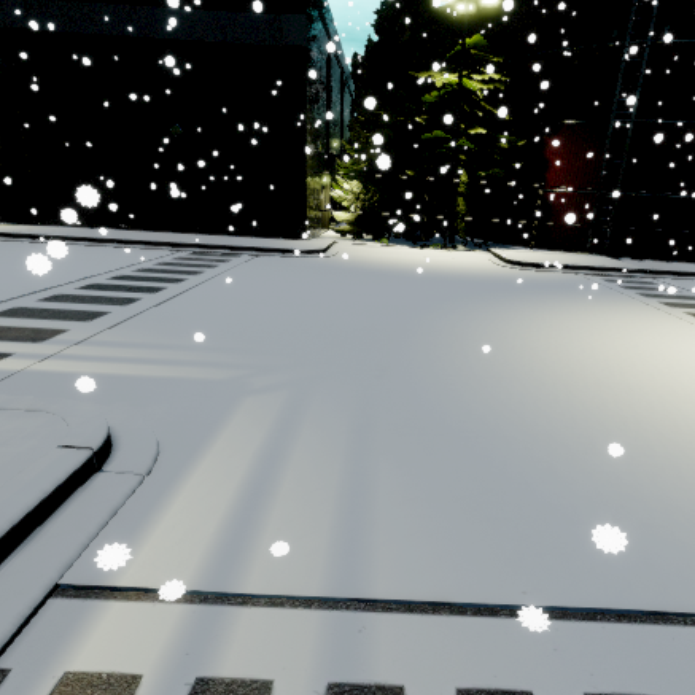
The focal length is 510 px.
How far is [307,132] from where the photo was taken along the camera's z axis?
22.9 metres

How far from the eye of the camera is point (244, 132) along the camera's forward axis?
23020 mm

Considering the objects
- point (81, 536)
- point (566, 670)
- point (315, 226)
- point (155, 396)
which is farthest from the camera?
point (315, 226)

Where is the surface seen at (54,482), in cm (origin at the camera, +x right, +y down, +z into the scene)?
(-220, 104, 396)

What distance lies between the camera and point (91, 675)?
8.81ft

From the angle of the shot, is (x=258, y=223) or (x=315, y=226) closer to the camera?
(x=258, y=223)

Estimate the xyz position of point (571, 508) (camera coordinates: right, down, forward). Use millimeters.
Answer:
(1950, 1398, 4157)

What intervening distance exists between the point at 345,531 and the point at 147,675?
161cm

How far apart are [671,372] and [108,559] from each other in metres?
8.40

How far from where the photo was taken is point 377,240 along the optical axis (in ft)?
89.2

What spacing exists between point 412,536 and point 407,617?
0.79 m

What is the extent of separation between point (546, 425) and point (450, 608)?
327cm

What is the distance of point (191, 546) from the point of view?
3.65 m

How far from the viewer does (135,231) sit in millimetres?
24030

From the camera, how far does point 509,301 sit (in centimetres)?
1325

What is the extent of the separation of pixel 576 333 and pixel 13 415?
9.46m

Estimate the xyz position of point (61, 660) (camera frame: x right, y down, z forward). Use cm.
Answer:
(-156, 173, 278)

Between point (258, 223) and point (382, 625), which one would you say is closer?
point (382, 625)

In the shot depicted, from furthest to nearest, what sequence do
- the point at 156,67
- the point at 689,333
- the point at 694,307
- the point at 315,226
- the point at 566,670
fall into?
1. the point at 315,226
2. the point at 156,67
3. the point at 694,307
4. the point at 689,333
5. the point at 566,670

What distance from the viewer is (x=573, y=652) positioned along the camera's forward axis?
277cm

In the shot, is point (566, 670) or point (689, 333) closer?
point (566, 670)

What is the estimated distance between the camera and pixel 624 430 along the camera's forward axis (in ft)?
18.7

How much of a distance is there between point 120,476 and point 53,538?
86 cm
